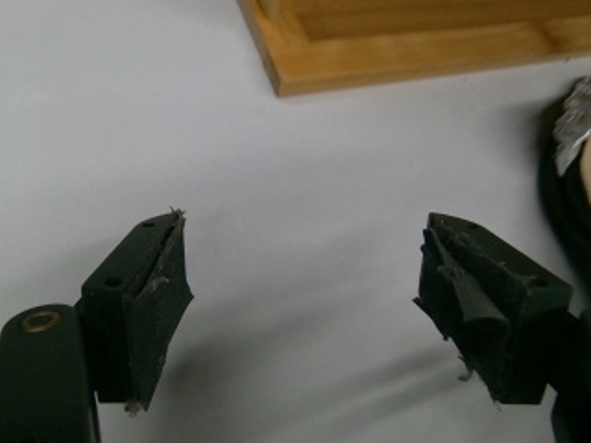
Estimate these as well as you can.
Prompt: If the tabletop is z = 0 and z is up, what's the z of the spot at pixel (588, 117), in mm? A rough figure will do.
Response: 24

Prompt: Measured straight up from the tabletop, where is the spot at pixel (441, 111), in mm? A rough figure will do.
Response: 0

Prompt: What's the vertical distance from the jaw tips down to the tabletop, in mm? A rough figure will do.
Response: 26

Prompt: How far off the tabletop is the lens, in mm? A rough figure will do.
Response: 128

